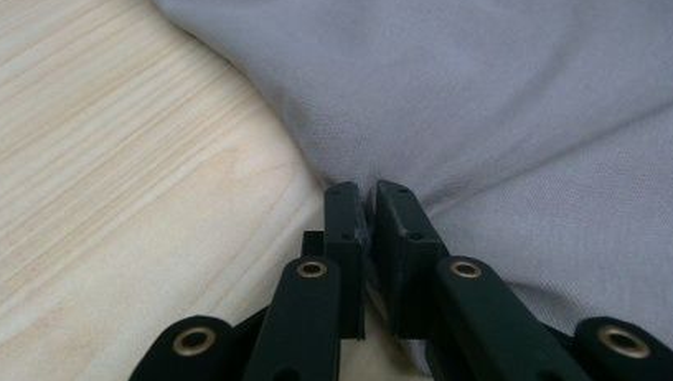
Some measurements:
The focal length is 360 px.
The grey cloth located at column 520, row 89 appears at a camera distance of 13 cm.
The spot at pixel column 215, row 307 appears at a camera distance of 11 cm.
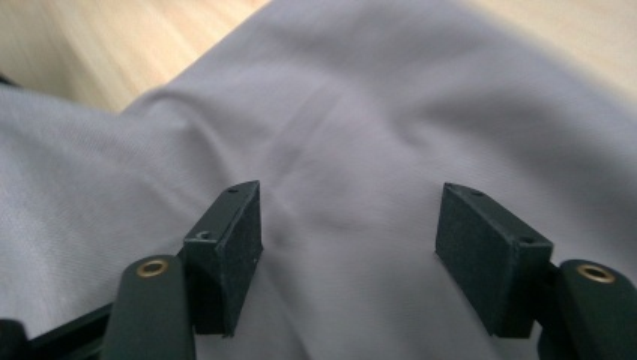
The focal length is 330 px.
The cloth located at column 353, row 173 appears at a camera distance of 12 cm.
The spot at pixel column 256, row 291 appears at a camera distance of 10 cm.
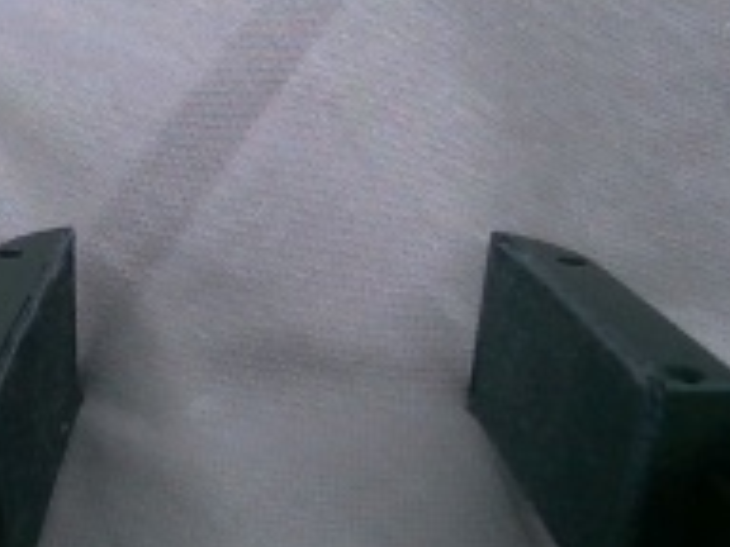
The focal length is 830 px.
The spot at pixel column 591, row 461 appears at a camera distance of 8 cm.
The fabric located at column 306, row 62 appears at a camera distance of 13 cm.
